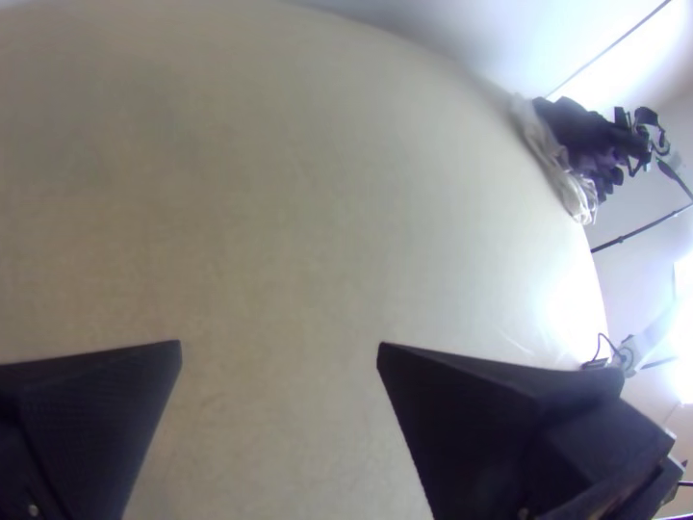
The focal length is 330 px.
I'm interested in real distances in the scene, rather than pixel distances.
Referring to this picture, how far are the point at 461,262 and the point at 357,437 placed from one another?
0.721 feet

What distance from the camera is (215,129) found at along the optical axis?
0.25 metres

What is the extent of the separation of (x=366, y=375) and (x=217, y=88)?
29.1 centimetres

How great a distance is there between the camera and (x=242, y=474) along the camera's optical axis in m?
0.18

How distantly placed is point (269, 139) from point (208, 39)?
6.14 inches

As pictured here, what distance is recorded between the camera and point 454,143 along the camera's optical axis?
0.45 meters

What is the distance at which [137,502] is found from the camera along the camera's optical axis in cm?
13.9

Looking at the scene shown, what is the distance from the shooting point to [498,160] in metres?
0.51

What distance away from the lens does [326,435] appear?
0.22m

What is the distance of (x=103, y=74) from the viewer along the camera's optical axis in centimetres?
21.1

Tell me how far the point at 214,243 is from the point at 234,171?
0.07 metres

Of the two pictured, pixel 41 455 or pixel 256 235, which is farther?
pixel 256 235

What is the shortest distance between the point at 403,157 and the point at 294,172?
0.15 meters

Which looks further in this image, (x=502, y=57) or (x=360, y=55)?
(x=502, y=57)

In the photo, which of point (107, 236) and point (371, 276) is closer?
point (107, 236)

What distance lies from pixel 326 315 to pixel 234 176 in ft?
0.43

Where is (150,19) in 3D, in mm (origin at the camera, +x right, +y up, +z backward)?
(-205, 283, -256)

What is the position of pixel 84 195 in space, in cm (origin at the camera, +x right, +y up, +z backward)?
(-18.5, 4.9, -18.0)

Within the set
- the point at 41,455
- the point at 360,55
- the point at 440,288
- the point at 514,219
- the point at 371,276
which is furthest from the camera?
the point at 514,219

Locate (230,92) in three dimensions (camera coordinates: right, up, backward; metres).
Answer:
(-0.104, 0.161, -0.274)

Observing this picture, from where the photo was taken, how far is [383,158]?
347mm

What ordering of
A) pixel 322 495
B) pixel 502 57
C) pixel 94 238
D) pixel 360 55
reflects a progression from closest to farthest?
pixel 94 238 < pixel 322 495 < pixel 360 55 < pixel 502 57

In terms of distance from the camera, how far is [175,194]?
219mm
